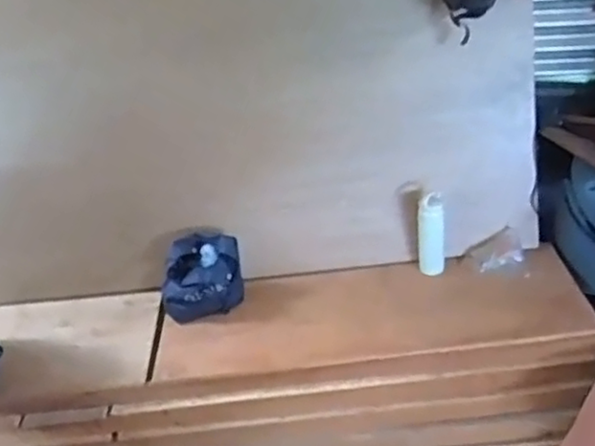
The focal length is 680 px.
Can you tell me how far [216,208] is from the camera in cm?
182.1

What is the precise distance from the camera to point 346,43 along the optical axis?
5.572 feet

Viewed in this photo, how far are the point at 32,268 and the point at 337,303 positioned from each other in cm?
84.0

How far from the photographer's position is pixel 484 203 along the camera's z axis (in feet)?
5.76

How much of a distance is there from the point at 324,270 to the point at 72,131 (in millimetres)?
787

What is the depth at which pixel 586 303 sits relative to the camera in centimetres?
157.4

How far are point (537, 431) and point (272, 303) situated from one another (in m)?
0.70

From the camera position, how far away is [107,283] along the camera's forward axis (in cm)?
185.7

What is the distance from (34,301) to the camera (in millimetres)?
1837

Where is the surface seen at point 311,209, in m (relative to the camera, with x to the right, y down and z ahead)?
(0.038, -0.037, 1.787)

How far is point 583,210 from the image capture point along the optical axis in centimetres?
165.8

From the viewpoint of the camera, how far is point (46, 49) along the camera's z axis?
1.84 meters

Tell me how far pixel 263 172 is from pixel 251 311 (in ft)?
1.19

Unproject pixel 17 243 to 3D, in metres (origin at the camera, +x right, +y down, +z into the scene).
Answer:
(-0.754, 0.056, 1.845)

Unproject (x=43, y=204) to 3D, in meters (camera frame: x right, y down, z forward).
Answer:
(-0.690, -0.051, 1.858)

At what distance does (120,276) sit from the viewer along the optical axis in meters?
1.85

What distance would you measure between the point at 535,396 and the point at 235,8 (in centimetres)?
120.0

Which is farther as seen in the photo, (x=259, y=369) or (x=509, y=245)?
(x=509, y=245)

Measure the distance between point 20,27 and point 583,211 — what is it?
1.54m

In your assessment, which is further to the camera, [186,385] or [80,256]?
[80,256]

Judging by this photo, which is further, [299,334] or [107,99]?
[107,99]
